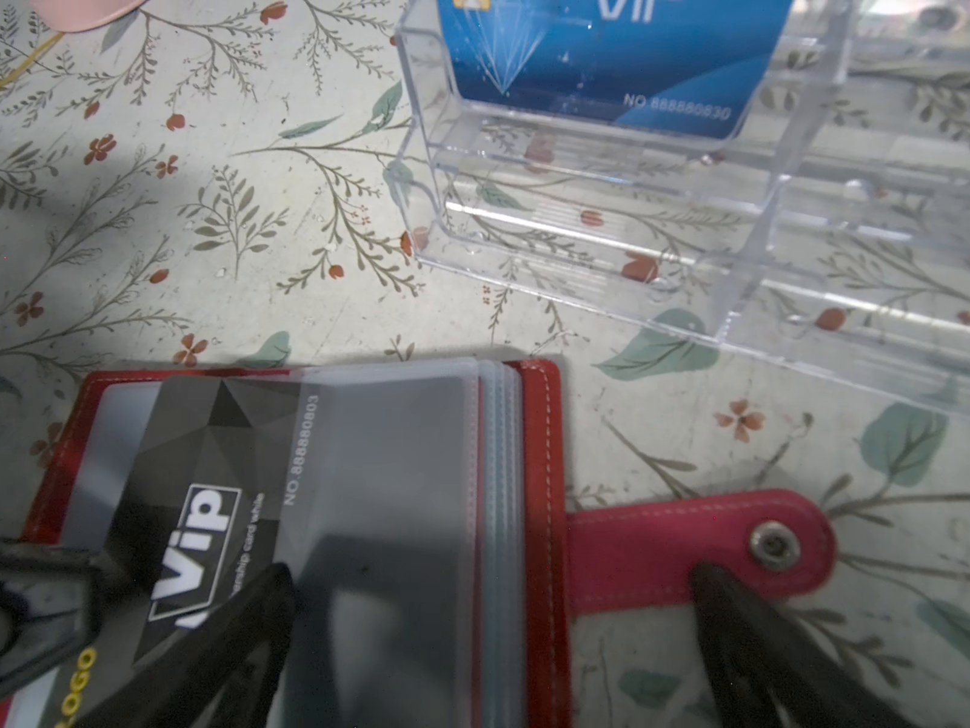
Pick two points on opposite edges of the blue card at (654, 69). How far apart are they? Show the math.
Actual size ≈ 8.3 cm
Edge pixels: (452, 69), (766, 69)
Size in the image = 766 − 452 = 314 px
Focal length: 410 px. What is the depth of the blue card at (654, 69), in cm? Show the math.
Distance = focal length × actual size ÷ size in the image = 410 × 8.3 ÷ 314 = 10.8 cm
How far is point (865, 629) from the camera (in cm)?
9.0
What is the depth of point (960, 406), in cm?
10.2
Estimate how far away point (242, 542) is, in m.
0.099
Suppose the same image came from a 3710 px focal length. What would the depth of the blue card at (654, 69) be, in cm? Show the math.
Distance = focal length × actual size ÷ size in the image = 3710 × 8.3 ÷ 314 = 98.1 cm
